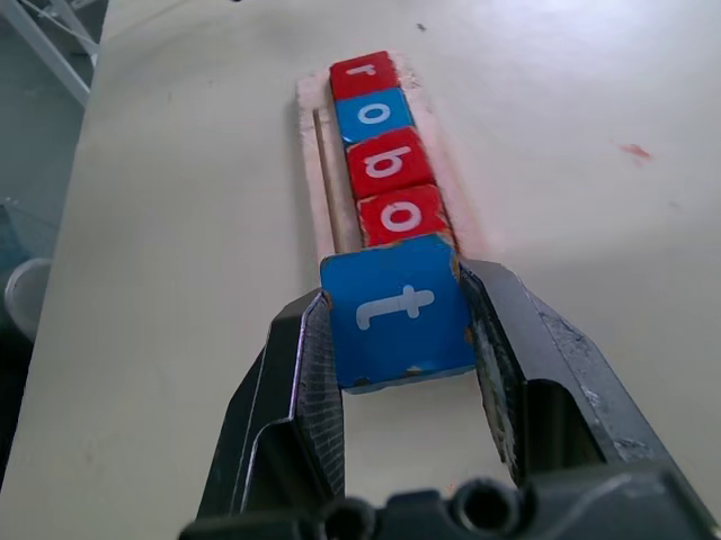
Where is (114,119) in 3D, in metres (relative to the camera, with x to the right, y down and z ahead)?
(-0.126, -0.079, 0.231)

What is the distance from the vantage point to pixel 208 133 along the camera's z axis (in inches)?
8.54

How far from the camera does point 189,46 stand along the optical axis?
0.262m

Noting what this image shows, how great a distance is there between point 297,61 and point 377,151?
0.327ft

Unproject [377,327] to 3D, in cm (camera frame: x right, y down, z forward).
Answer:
(0.5, 1.3, 10.0)

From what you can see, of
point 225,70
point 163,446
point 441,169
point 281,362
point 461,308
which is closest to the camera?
point 281,362

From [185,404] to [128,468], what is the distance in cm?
2.3

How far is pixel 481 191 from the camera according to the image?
0.179 metres

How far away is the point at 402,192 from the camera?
0.558 ft

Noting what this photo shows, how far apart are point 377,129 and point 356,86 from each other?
0.107 ft

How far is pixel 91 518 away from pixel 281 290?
0.087m

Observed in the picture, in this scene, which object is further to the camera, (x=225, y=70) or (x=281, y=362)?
(x=225, y=70)

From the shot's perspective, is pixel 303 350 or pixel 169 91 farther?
pixel 169 91

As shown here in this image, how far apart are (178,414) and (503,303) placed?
0.111 m

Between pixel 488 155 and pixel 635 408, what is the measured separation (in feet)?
0.494

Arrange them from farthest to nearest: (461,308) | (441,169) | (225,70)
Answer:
(225,70) → (441,169) → (461,308)

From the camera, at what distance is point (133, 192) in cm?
19.8

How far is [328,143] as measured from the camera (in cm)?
19.6

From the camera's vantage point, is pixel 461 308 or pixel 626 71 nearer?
pixel 461 308

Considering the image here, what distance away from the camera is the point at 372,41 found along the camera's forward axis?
9.64 inches

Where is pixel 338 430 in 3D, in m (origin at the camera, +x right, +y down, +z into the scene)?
(-0.003, 0.030, 0.082)

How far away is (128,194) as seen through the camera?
0.649ft

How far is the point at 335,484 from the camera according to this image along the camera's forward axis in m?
0.071
